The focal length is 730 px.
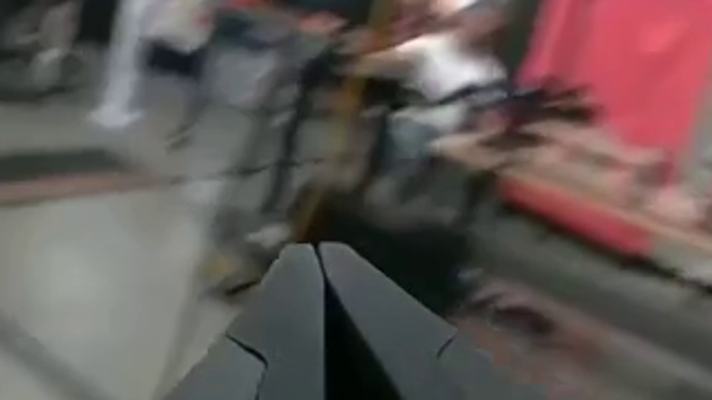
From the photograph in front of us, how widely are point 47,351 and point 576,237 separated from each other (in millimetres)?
2884

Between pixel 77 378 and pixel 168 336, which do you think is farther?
pixel 168 336

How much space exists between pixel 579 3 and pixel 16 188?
9.621 feet

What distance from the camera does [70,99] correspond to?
4.612 m

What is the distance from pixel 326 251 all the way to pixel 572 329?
9.370 ft

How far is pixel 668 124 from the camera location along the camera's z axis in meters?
3.993

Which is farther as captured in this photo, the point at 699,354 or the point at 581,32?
the point at 581,32

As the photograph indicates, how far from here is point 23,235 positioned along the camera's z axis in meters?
2.672

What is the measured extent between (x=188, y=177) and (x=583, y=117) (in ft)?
6.737

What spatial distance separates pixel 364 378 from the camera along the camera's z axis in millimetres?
79

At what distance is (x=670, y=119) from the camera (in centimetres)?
399.6

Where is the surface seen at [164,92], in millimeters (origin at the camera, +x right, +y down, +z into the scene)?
(-1466, -814, 5325)

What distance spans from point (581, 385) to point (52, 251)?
6.604 ft

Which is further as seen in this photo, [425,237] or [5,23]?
[5,23]

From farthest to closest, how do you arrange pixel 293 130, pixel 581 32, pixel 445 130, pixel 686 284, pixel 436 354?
pixel 686 284 > pixel 581 32 > pixel 293 130 > pixel 445 130 > pixel 436 354

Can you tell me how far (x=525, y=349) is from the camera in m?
2.780

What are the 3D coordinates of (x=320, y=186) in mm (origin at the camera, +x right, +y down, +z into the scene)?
(-126, -47, 2400)

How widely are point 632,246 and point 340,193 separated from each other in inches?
90.26

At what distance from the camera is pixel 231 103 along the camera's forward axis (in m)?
4.728

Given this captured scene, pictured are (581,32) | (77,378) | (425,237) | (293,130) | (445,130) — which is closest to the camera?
(77,378)

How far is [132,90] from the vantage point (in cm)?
449.8

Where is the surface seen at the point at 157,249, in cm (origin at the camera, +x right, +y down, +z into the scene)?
(-83.0, 20.4, 294.4)

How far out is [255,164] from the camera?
13.892ft
